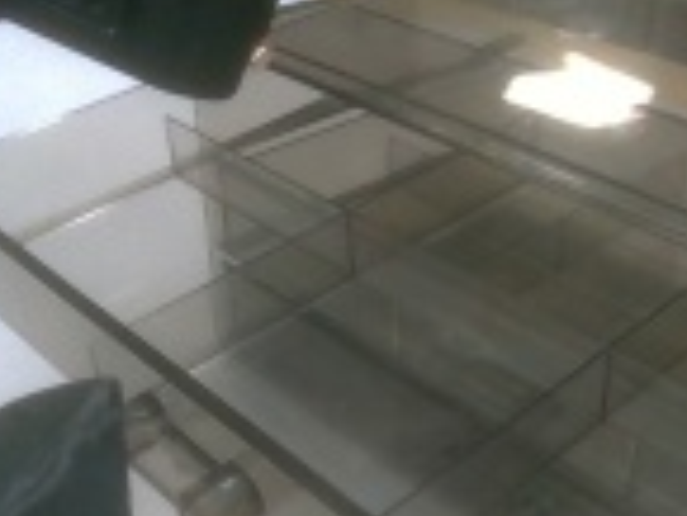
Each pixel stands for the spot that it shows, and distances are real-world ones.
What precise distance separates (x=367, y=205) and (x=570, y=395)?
0.09 m

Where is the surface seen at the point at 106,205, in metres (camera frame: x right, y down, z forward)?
(-0.062, -0.013, 0.279)

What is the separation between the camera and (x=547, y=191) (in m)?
0.21

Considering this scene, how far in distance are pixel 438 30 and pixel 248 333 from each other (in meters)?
0.11

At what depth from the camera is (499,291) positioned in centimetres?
23.2

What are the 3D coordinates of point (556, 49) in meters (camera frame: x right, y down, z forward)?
(0.064, -0.062, 0.313)

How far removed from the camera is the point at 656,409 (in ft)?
0.68

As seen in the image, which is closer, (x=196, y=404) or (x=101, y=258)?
(x=196, y=404)

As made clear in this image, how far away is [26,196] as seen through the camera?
26.0 centimetres

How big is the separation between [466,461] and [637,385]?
0.190ft

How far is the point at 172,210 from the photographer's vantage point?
0.30 meters

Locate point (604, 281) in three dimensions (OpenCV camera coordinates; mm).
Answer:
(53, 5, 209)

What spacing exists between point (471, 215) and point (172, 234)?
0.10 m

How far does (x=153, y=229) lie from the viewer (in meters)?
0.29

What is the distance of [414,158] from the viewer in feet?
0.80

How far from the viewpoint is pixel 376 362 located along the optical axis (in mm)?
274

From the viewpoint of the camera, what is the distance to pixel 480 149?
22.3 cm

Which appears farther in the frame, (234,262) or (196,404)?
(234,262)

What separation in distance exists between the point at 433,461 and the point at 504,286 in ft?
0.21
